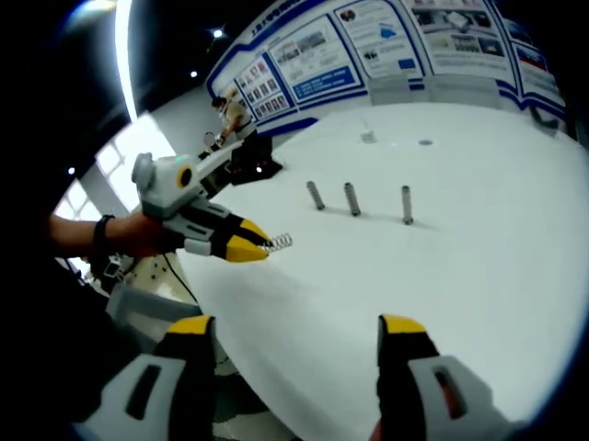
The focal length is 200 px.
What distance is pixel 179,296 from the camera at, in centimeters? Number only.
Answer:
163.1
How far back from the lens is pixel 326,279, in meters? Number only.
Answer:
0.240
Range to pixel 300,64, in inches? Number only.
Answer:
74.6
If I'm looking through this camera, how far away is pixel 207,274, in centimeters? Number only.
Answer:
36.1
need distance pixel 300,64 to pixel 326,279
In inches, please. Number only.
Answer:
109.7
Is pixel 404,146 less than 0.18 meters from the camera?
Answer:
nope
